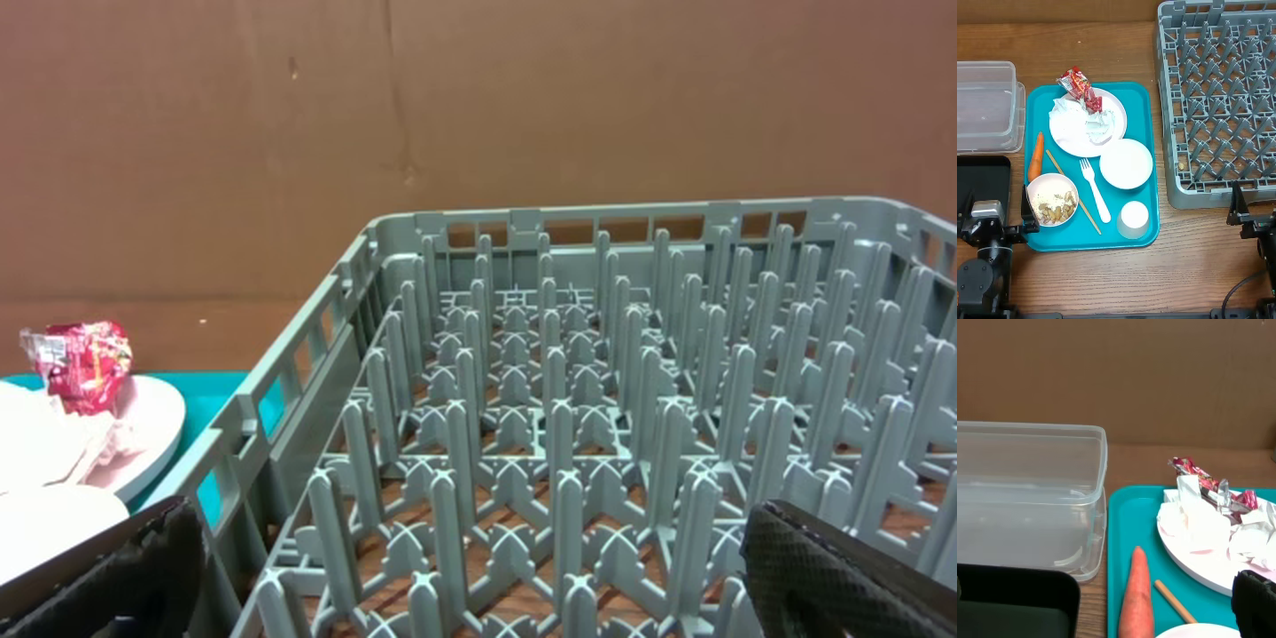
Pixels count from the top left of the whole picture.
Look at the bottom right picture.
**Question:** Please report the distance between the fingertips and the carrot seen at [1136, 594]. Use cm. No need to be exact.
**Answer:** 18cm

